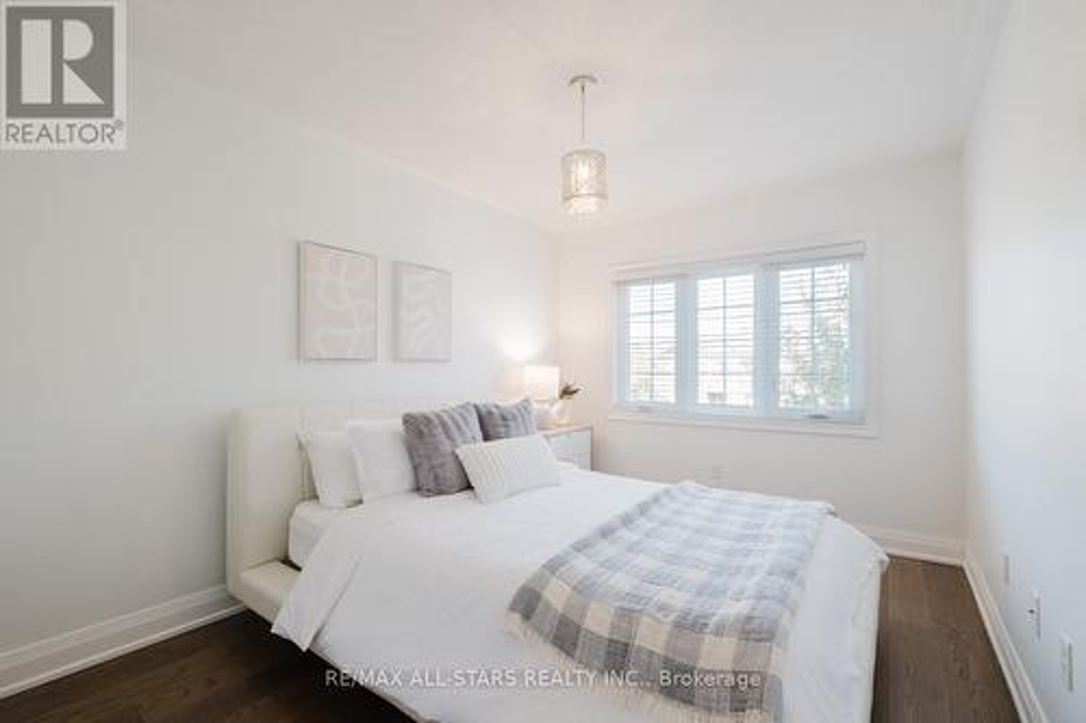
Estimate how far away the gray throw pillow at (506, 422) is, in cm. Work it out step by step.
Opposite edges: (478, 422), (536, 415)
Real span ≈ 33.4 cm
Span in the image = √((536 − 478)² + (422 − 415)²) = 58 px
Focal length ≈ 490 px
Depth = focal length × real span ÷ span in the image = 490 × 33.4 ÷ 58 = 282.2 cm
